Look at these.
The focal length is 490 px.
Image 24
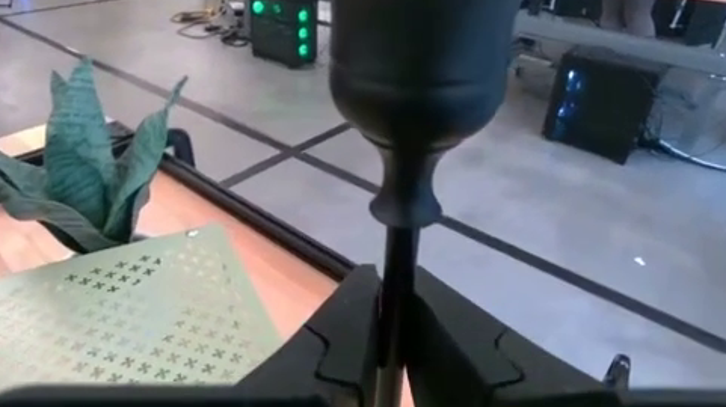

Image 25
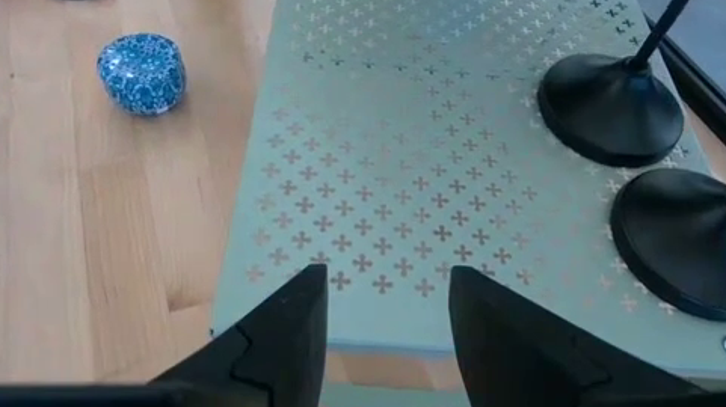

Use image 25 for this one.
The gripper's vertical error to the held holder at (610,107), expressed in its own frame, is 2 cm up.
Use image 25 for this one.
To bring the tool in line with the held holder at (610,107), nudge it right.
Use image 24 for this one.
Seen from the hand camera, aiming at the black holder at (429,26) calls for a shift up.
